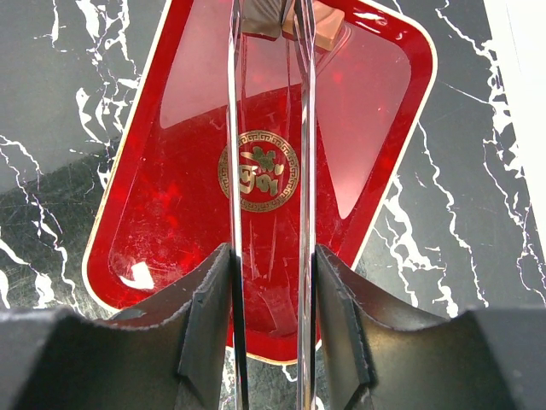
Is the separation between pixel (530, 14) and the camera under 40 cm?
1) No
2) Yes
2
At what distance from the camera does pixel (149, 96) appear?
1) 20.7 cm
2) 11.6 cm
1
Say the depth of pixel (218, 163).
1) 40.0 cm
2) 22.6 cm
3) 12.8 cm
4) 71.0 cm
2
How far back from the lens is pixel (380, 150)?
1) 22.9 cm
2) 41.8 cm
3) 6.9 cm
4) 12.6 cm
1
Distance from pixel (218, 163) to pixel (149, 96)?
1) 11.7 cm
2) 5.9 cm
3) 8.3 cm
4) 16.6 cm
2
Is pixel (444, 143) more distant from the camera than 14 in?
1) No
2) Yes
1
